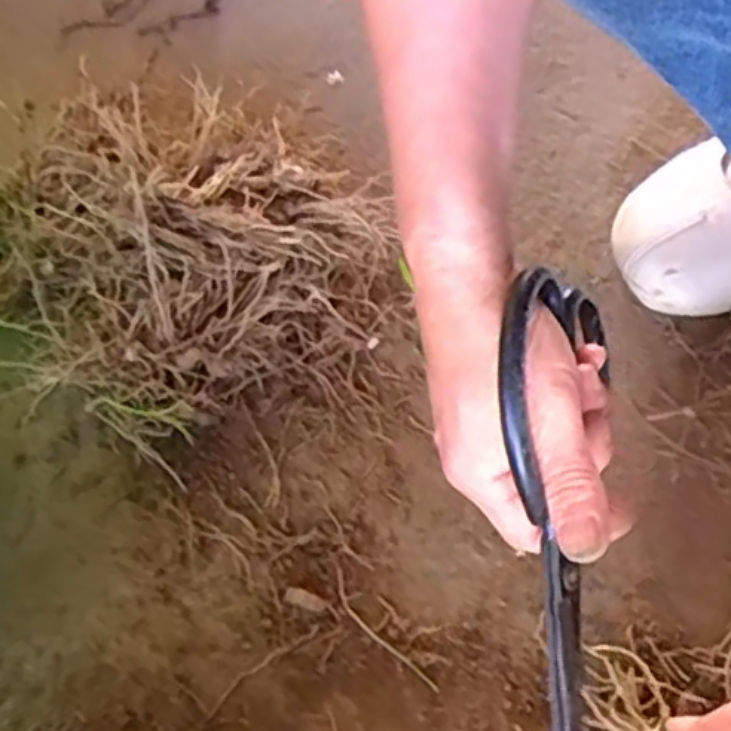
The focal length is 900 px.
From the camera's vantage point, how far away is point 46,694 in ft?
1.36

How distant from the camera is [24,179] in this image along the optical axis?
0.52 m

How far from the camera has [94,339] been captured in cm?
46.4

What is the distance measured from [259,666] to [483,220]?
0.22 metres

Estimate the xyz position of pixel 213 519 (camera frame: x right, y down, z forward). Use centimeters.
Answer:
(-7.4, 7.5, 44.7)

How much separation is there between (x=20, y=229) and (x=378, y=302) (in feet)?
0.67

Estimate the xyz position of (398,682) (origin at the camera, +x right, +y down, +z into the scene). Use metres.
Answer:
(0.015, 0.141, 0.404)

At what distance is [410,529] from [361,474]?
0.124 feet

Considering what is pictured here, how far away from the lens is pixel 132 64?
0.61 meters

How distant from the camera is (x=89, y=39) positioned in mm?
629

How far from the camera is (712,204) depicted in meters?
0.46

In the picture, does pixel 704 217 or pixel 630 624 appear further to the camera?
pixel 704 217

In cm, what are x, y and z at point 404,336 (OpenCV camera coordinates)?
(2.1, -1.6, 48.6)

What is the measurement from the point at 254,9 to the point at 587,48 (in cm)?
23.0

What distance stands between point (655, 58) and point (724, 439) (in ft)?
0.81

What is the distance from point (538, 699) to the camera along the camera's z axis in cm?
39.1

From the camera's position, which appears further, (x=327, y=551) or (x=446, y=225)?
(x=327, y=551)

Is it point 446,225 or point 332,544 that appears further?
point 332,544

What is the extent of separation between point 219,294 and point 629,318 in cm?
21.7

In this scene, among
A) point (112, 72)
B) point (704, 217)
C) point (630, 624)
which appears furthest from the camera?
point (112, 72)

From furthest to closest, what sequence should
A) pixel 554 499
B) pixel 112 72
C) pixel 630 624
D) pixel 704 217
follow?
pixel 112 72 > pixel 704 217 > pixel 630 624 > pixel 554 499

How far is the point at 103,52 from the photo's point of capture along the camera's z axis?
61.3 centimetres

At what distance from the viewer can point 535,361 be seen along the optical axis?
32.3cm
